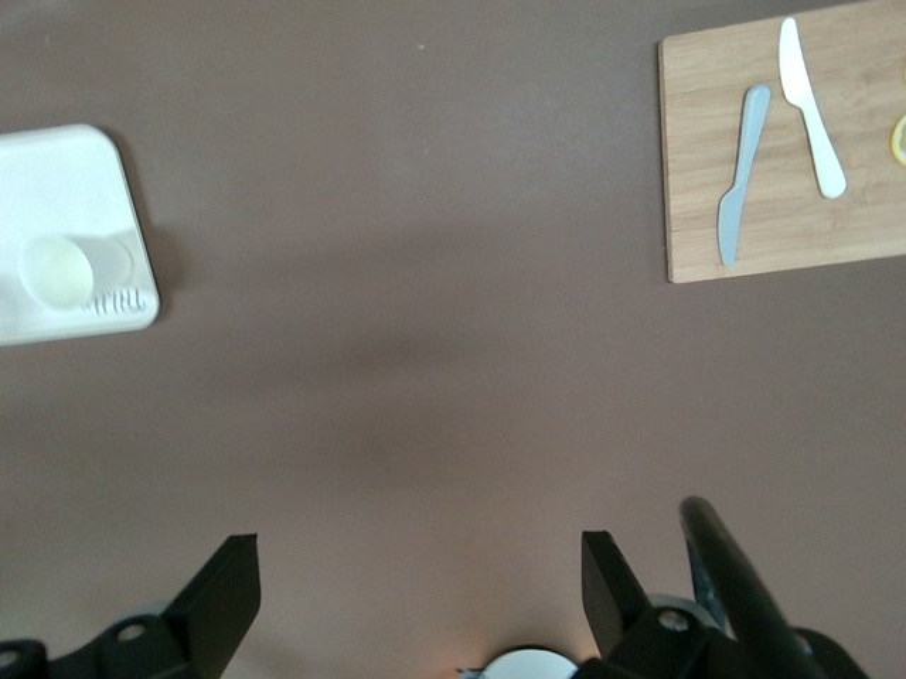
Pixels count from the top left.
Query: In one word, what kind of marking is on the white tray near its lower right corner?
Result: Lettering
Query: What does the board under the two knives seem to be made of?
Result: It seems to be made of light-coloured wood.
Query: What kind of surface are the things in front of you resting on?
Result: A plain brownish-grey surface
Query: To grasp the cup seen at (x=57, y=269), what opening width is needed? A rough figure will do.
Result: Somewhere near 7 cm.
